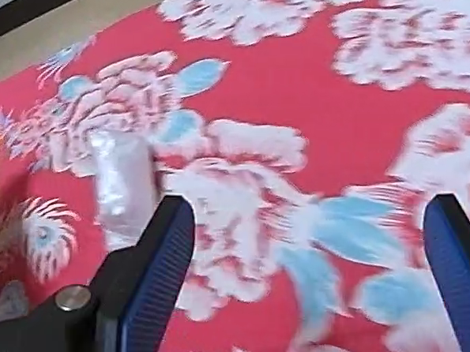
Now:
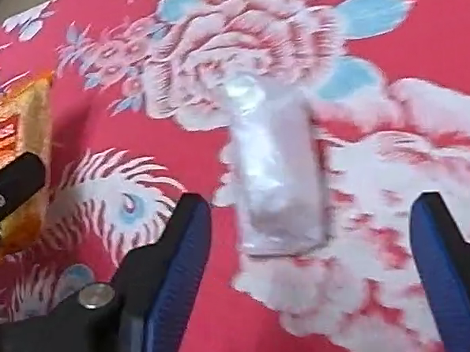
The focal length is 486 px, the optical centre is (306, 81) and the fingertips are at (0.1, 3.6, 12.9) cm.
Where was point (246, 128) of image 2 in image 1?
[101, 168]
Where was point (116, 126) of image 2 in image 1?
[33, 181]
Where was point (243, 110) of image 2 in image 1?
[101, 156]
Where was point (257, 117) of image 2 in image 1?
[108, 159]
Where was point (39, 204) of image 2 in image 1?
out of view
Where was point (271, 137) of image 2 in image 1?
[116, 173]
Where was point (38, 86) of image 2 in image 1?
out of view
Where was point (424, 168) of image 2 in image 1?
[224, 180]
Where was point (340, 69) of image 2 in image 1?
[175, 120]
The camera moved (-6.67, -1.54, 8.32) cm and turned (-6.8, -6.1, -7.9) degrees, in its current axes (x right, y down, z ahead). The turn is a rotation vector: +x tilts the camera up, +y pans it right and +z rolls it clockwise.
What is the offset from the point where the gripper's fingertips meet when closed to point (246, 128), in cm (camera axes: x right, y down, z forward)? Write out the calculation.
Match in image 1: (101, 168)
Lens distortion: too large to triangulate
Depth by eye ≈ 18.1 cm
Right of the camera = (x − centre x) × depth ÷ focal length = (246 − 306) × 18.1 ÷ 486 = -2.2 cm
Down from the camera = (y − centre y) × depth ÷ focal length = (128 − 81) × 18.1 ÷ 486 = 1.8 cm
Offset = (right, down, depth) − fingertips = (-2.2, 1.8, 18.1) − (0.1, 3.6, 12.9) = (-2.3, -1.8, 5.2) cm
Would the fingertips close on that exact spot? no
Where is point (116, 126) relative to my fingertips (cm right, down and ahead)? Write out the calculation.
Match in image 1: (33, 181)
Lens distortion: too large to triangulate
Depth by eye ≈ 25.1 cm
Right of the camera ≈ -10.4 cm
Down from the camera ≈ 2.5 cm
Offset = (right, down, depth) − fingertips = (-10.4, 2.5, 25.1) − (0.1, 3.6, 12.9) = (-10.5, -1.1, 12.2) cm
Would the fingertips close on that exact spot? no
